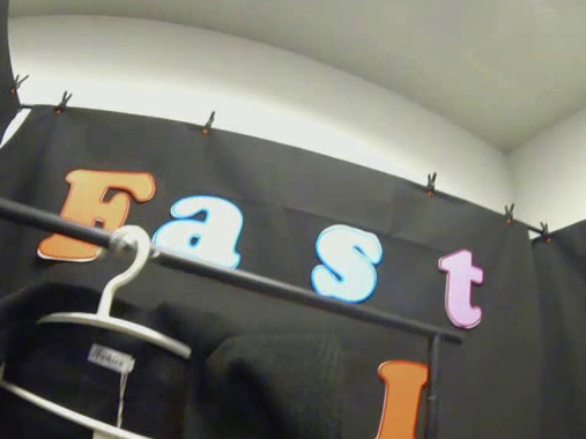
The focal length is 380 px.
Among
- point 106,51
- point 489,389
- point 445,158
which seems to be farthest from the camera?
point 445,158

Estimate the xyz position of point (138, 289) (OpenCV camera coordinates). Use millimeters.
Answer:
(-387, 178, 845)

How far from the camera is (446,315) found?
39.49 inches

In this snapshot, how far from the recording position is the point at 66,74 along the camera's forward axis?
59.77 inches

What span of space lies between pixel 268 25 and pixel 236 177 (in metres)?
1.634

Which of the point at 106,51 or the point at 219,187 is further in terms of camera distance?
the point at 106,51

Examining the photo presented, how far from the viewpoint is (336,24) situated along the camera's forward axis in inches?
79.05

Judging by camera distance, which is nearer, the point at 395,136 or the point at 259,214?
the point at 259,214

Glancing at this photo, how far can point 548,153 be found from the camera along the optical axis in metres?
2.062

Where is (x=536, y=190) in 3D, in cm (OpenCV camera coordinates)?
(156.8, -30.0, 205.2)

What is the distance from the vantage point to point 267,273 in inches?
37.38

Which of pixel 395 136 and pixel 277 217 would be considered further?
pixel 395 136

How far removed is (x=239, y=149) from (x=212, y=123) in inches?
6.86

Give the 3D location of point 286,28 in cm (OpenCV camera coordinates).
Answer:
(-8.4, -142.0, 209.9)

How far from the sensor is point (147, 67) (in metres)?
1.794

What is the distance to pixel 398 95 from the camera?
7.821ft

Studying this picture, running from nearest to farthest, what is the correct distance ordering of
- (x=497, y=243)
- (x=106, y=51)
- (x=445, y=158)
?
(x=497, y=243) → (x=106, y=51) → (x=445, y=158)

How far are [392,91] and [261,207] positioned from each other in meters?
1.797

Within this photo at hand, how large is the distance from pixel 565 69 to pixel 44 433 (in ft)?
9.134

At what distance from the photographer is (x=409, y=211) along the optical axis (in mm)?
1201

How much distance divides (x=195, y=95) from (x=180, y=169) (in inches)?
37.99

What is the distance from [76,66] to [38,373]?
195.8cm

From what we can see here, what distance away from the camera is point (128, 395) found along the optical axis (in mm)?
247
